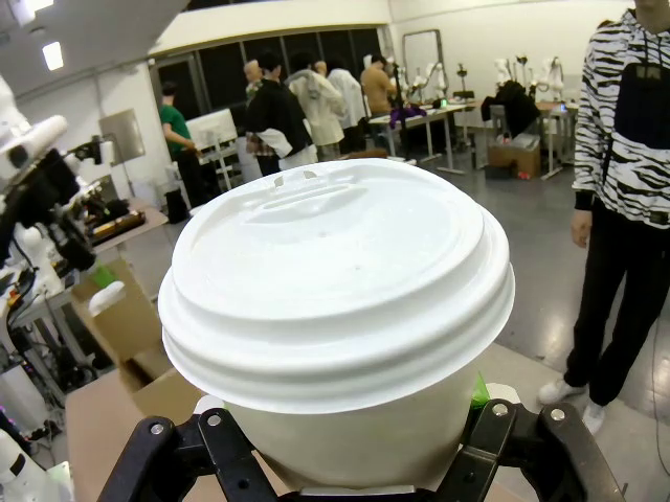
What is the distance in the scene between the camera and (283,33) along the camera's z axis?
615.4 cm

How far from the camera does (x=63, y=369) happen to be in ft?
6.318

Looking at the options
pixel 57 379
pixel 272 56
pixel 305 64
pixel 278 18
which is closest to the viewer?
pixel 57 379

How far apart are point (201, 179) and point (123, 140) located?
7.877 ft

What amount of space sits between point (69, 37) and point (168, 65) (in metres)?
2.761

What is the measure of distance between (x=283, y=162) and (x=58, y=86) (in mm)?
4609

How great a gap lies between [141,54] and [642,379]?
7062 mm

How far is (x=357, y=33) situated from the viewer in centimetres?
661.9

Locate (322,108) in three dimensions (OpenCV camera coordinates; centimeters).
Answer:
(-11.5, -138.0, 330.8)

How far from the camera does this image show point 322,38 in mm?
6423

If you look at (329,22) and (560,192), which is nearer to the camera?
(560,192)

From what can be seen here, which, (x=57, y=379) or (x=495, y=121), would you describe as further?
(x=495, y=121)

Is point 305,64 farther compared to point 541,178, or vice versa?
point 541,178

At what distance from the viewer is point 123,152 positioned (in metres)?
5.490

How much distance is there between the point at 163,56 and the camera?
17.592ft

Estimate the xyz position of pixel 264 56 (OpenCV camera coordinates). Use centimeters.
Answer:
(-58.9, -167.2, 281.7)

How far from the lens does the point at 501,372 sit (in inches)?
67.90

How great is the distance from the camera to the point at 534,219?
10.353 feet

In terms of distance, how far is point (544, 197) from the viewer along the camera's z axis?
3.523 metres

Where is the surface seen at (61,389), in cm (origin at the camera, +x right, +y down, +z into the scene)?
(-175.5, 83.7, 188.6)

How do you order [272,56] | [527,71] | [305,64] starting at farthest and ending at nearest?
[527,71] > [305,64] > [272,56]

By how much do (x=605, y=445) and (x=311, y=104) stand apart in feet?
10.950

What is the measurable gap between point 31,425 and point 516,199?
4644mm
